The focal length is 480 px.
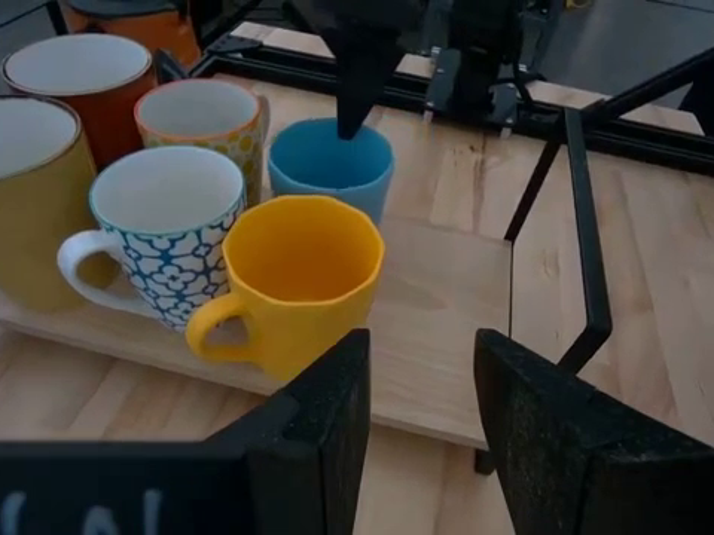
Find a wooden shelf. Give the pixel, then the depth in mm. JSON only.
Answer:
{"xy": [449, 283], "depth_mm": 396}

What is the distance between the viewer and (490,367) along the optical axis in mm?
93

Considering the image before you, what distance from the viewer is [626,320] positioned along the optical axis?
1.441 ft

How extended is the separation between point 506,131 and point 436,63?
0.528 feet

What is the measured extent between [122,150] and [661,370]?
1.542 feet

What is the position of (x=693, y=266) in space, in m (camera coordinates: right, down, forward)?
(0.368, -0.001, 0.499)

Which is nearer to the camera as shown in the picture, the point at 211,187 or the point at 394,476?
the point at 211,187

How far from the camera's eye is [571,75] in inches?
111.21

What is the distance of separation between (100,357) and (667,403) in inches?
17.88

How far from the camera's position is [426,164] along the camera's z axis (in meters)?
0.586

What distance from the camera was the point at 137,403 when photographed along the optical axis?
352mm

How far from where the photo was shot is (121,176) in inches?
11.46

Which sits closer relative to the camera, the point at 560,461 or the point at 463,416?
the point at 560,461

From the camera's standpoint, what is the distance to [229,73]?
71.3cm

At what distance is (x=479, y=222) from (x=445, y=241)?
0.108m

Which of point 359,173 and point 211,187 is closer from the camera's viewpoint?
point 211,187

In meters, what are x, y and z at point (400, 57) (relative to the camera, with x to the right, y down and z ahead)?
(0.030, -0.140, 0.319)

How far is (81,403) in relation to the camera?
1.149 ft
